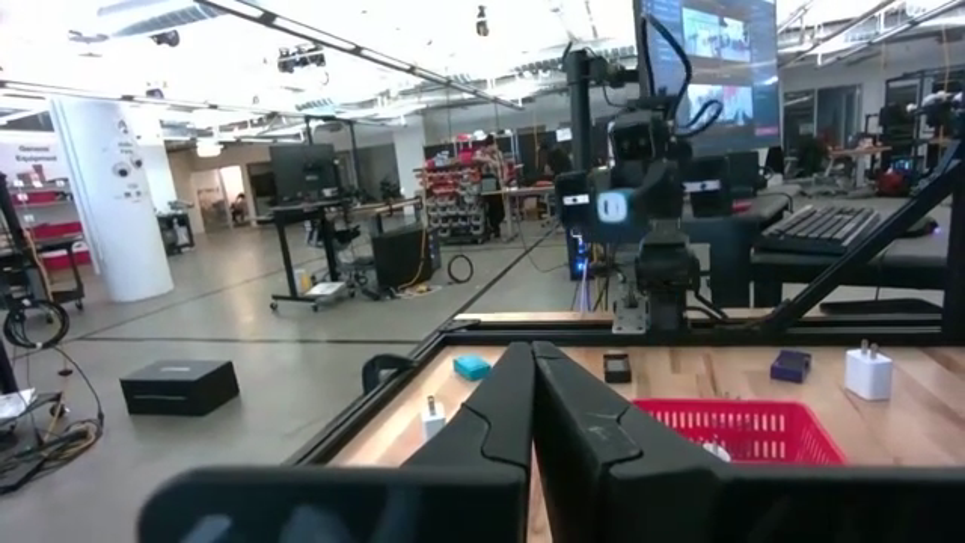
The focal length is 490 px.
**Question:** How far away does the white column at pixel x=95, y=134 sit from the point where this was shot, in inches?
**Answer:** 174.1

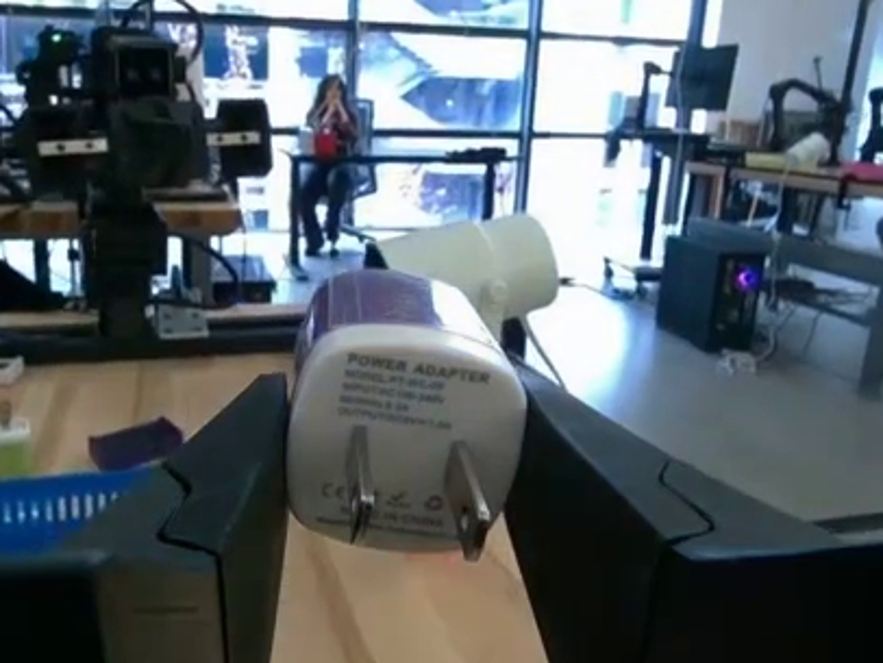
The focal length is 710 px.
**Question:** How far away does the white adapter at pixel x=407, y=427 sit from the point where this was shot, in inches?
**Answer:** 3.5

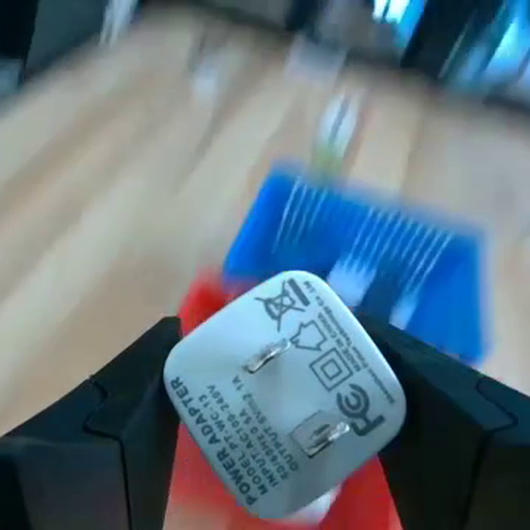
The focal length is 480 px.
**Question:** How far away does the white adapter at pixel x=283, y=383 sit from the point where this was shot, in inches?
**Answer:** 3.1

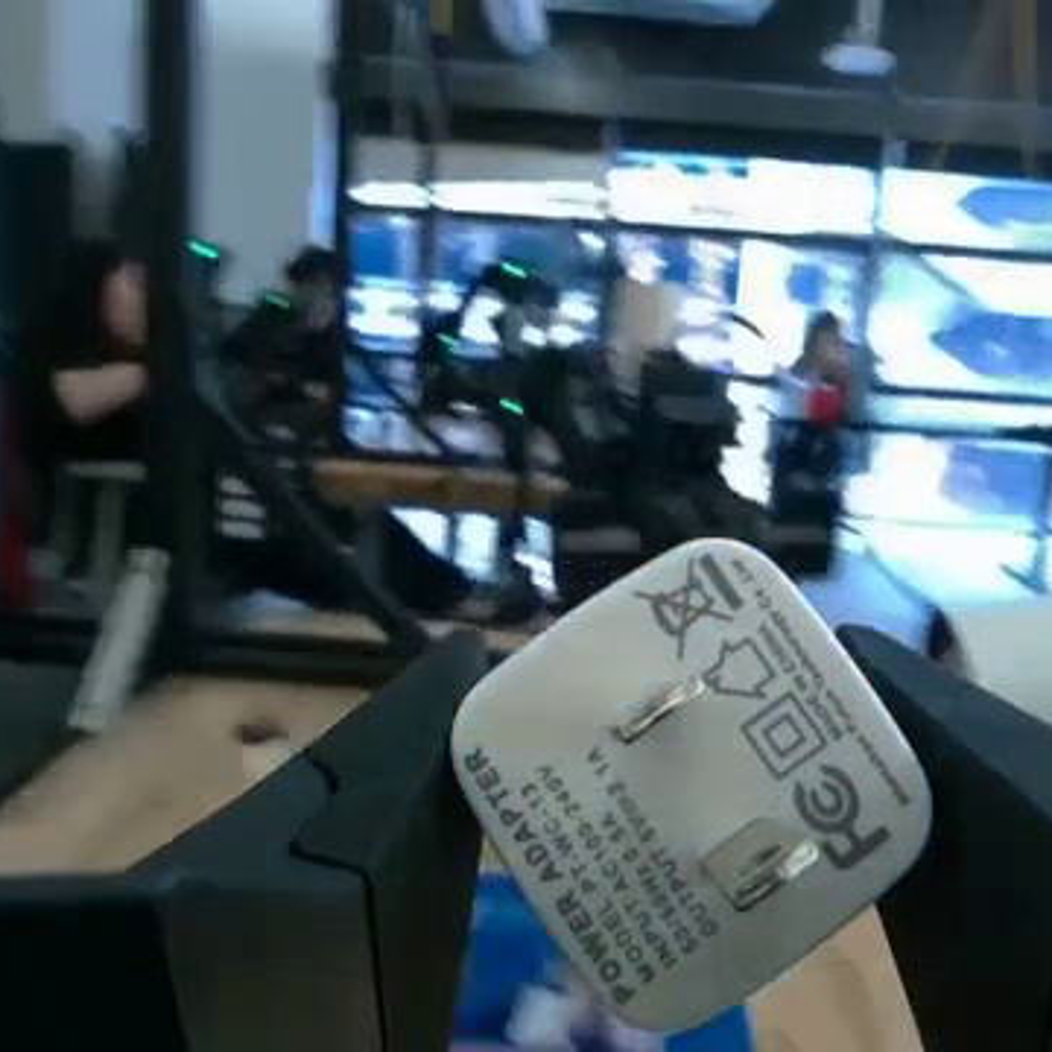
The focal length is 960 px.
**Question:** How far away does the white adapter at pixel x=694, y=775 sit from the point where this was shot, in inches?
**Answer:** 3.1

